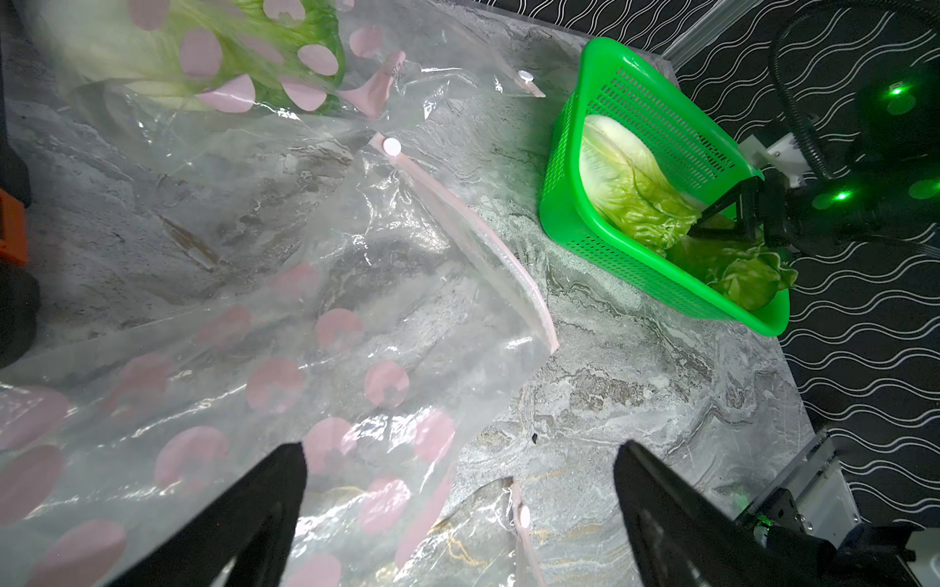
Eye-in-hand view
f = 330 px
fingers to the pink-dotted zip-top bag at (432, 66) forward along the tool axis:
22 centimeters.
required vertical fingertip shift to the pink-dotted zip-top bag at (432, 66), wrist frame:
Up: 11 centimeters.
the pink-dotted zip-top bag at (432, 66) sideways correction:
Left: 2 centimeters.
